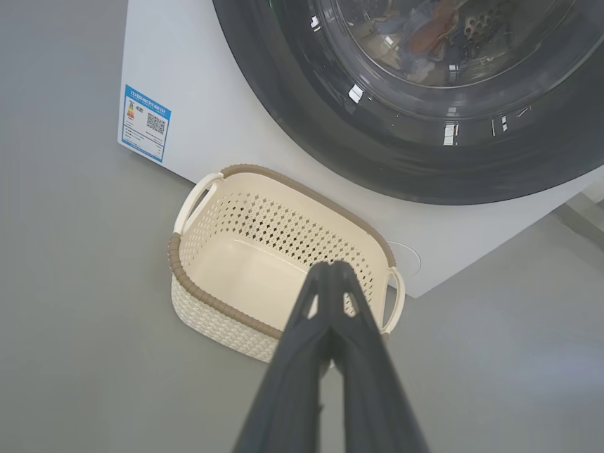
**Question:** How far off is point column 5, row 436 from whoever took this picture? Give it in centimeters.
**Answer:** Depth: 33.7 cm.

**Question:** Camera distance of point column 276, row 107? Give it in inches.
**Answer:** Roughly 15.1 in.

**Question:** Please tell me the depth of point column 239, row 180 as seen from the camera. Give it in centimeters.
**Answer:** About 48.3 cm from the camera.

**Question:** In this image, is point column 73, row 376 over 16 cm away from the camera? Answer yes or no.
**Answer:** Yes

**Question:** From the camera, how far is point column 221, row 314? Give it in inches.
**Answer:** Looks like 15.1 in.

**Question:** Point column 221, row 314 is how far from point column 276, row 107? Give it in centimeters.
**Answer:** Best guess: 23.3 cm.

